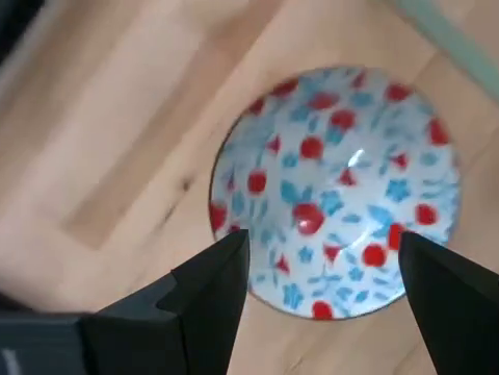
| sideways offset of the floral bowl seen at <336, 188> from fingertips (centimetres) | right by 1.0 |
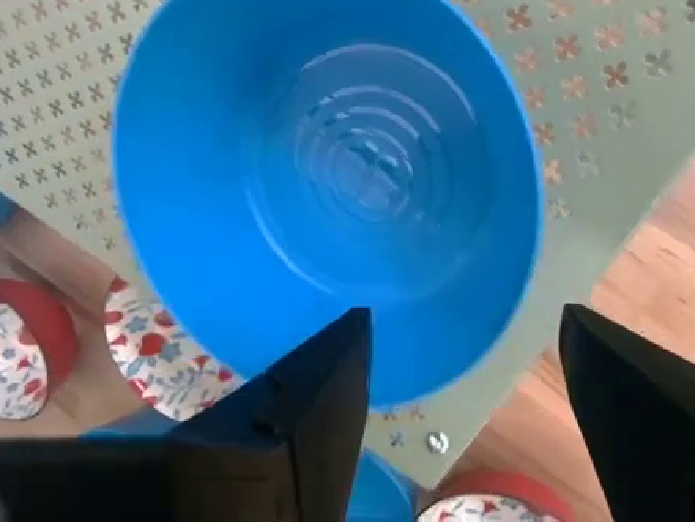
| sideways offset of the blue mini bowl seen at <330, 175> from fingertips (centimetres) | left by 4.3 |
